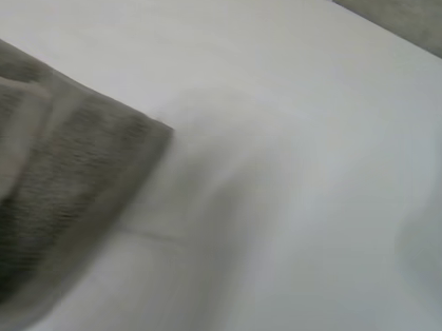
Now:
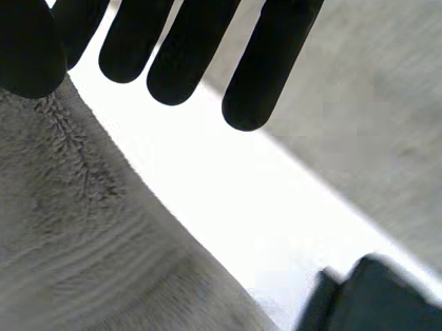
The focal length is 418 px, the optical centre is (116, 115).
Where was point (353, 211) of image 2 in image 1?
out of view
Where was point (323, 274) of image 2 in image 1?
out of view
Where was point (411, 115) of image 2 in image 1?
out of view
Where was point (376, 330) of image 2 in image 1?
out of view
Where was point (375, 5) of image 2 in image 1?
out of view
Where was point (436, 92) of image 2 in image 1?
out of view
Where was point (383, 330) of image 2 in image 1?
out of view
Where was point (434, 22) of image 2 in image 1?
out of view
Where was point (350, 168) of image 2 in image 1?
out of view
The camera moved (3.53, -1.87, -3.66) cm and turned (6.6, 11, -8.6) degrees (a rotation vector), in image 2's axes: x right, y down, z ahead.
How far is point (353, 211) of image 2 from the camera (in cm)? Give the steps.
Match in image 1: out of view, so can't triangulate
Estimated depth: about 58.9 cm
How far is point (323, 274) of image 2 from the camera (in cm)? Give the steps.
Match in image 1: out of view, so can't triangulate
Estimated depth: about 40.1 cm
